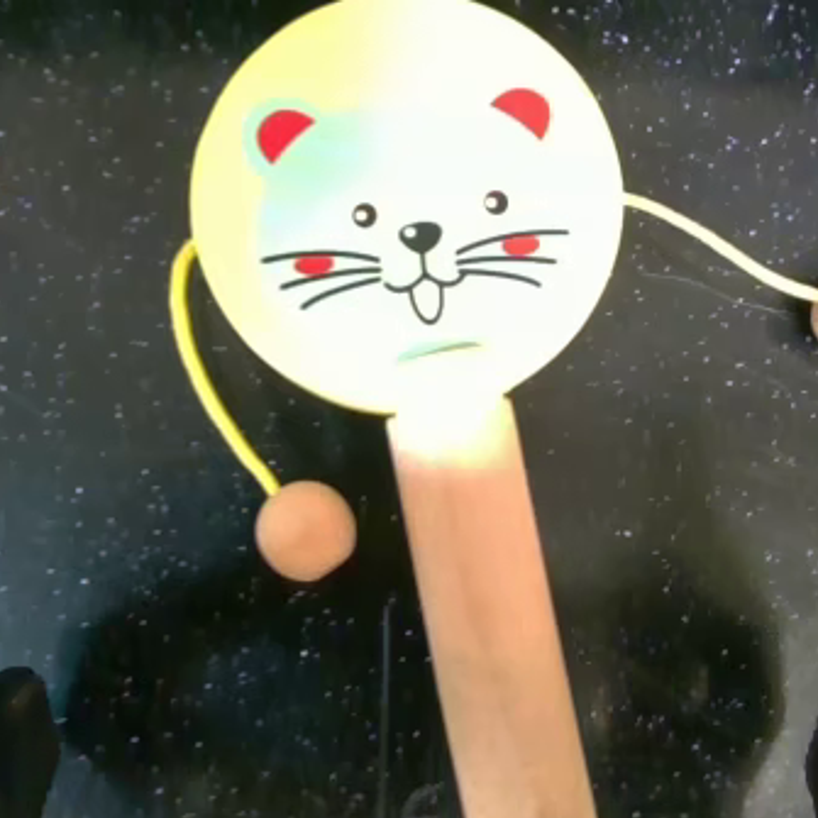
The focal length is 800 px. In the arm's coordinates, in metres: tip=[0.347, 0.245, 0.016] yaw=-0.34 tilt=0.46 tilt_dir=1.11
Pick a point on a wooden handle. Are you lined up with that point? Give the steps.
Wooden handle: pixel (511, 721)
Going straight down, the gripper lands at: (434, 687)
Gap right in the image: about 0.008 m
Gap up in the image: about 0.002 m
Image right, in the arm's axes = (cos(yaw), sin(yaw)) = (cos(-0.34), sin(-0.34)) = (0.943, -0.333)
Image up, in the arm's axes = (-sin(yaw), cos(yaw)) = (0.333, 0.943)
Move = gap right * image right + gap up * image up = 0.008 * (0.943, -0.333) + 0.002 * (0.333, 0.943) = (0.008, -0.001) m
New position = tip + move = (0.347, 0.245) + (0.008, -0.001) = (0.355, 0.244) m
Distance to move = sqrt(0.008^2 + (-0.001)^2) = 0.008 m
Lined up (within 0.02 m)? 0.008 < 0.02, so yes
